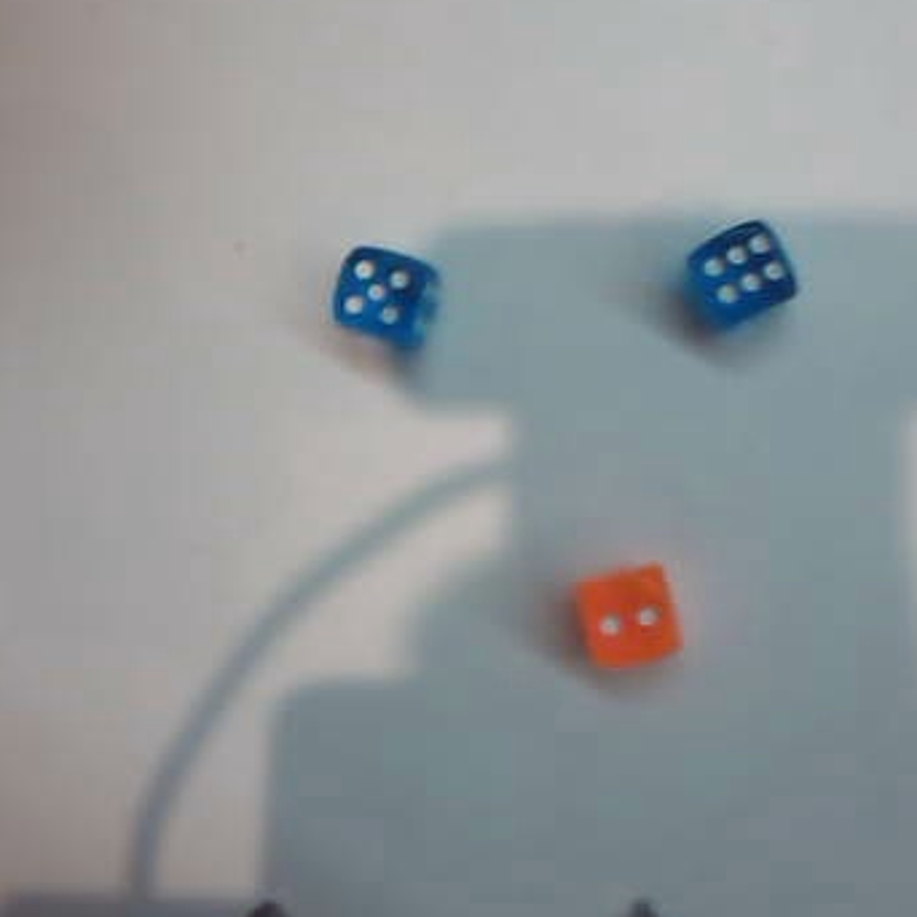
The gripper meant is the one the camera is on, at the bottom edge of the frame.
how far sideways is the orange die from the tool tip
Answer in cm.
Best guess: 1.5cm right.
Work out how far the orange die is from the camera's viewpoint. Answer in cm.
Looks like 15.9cm.
